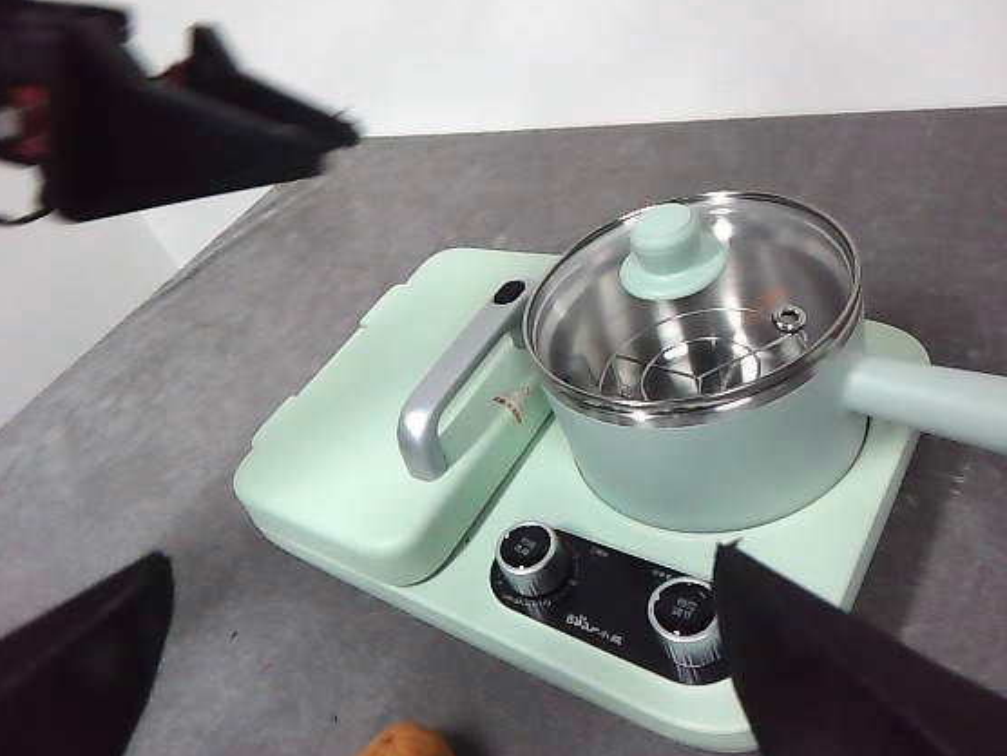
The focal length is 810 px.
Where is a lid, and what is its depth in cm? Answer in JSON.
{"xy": [694, 309], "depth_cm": 38.4}
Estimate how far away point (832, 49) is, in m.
0.69
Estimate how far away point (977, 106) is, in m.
0.65
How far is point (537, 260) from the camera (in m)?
0.56
